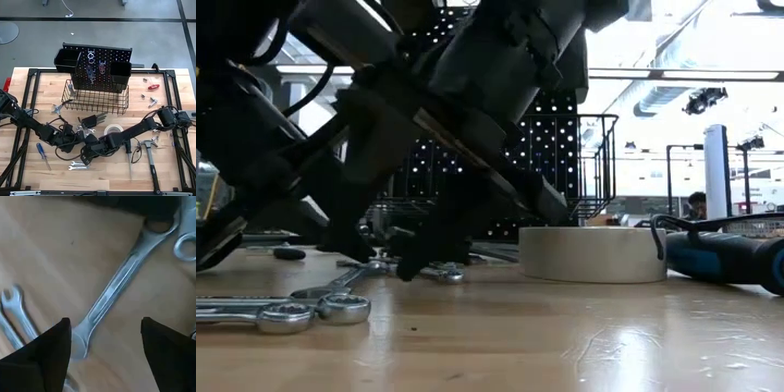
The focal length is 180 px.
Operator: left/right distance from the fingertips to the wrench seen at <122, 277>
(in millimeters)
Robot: 11 millimetres right
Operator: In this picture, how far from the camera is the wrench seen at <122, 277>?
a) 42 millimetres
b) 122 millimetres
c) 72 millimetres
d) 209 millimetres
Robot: b) 122 millimetres
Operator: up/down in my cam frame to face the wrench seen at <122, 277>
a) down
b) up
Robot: b) up
